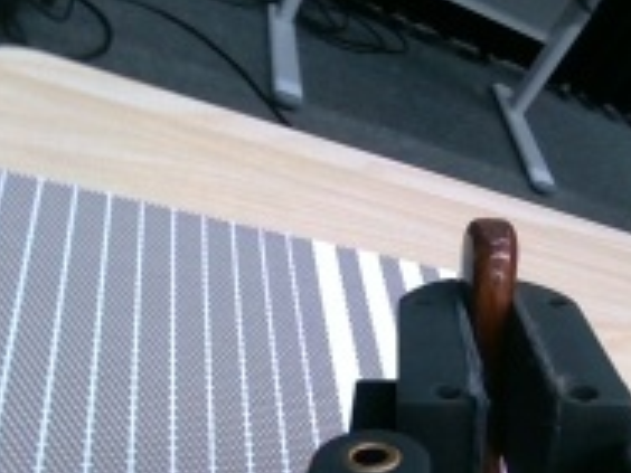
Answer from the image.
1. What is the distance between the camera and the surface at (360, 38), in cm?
Around 218.8cm.
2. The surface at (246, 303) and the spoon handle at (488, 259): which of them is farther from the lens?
Farther: the surface at (246, 303)
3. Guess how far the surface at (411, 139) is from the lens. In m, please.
Roughly 1.884m from the viewpoint.
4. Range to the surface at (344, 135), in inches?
The camera is 69.4in from the surface at (344, 135).
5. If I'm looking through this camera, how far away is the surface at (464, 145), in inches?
77.7in.
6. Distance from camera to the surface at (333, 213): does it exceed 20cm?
Yes
